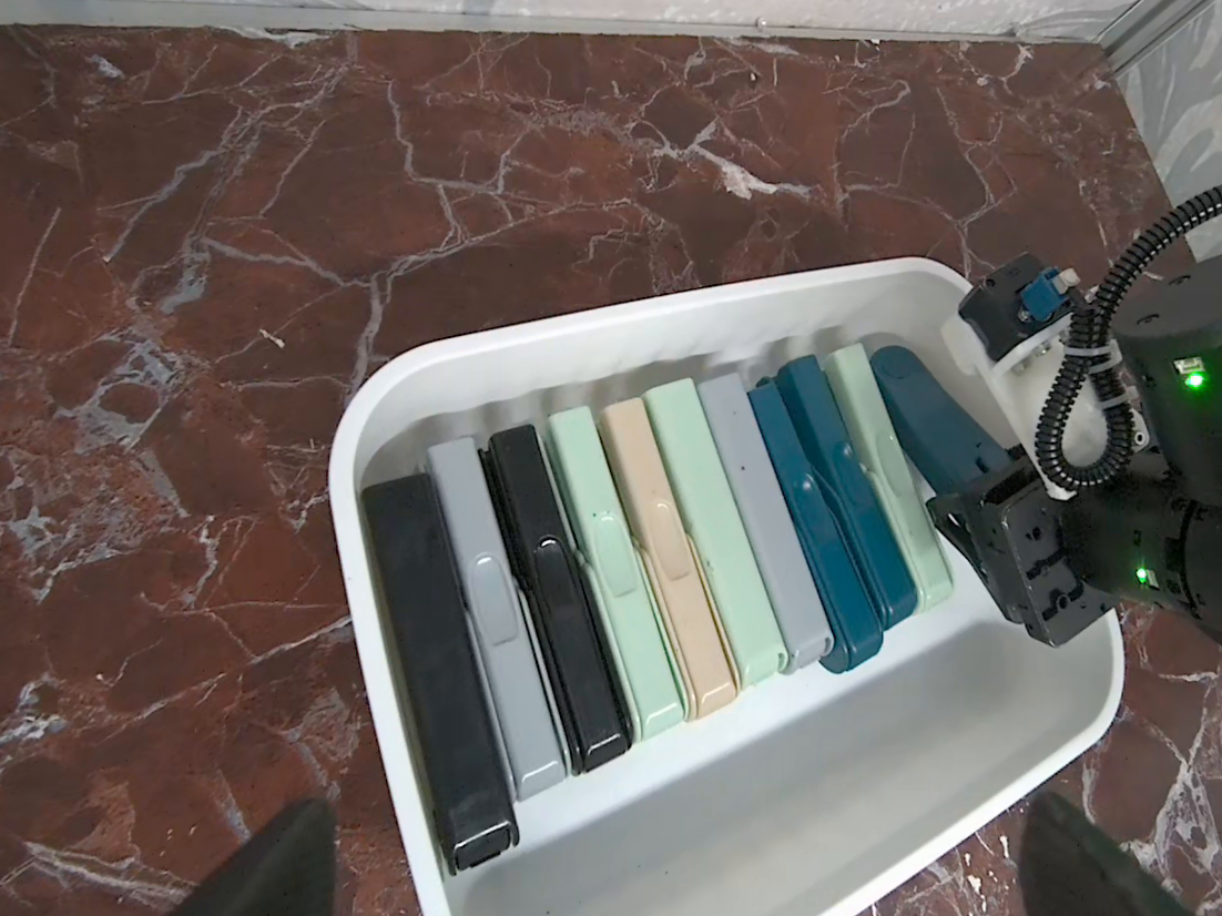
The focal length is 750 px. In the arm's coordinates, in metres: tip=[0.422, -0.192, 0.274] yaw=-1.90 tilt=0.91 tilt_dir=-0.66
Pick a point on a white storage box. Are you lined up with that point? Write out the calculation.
White storage box: pixel (714, 850)
Spot straight below the gripper: (452, 764)
Offset right in the image ~ 0.122 m
Offset up in the image ~ -0.035 m
Image right, in the arm's axes = (cos(yaw), sin(yaw)) = (cos(-1.90), sin(-1.90)) = (-0.323, -0.946)
Image up, in the arm's axes = (-sin(yaw), cos(yaw)) = (0.946, -0.323)
Move = offset right * image right + offset up * image up = 0.122 * (-0.323, -0.946) + (-0.035) * (0.946, -0.323) = (-0.073, -0.104) m
New position = tip + move = (0.422, -0.192) + (-0.073, -0.104) = (0.349, -0.296) m
Distance to move = sqrt((-0.073)**2 + (-0.104)**2) = 0.127 m
Lined up (within 0.02 m)? 0.127 >= 0.02, so no
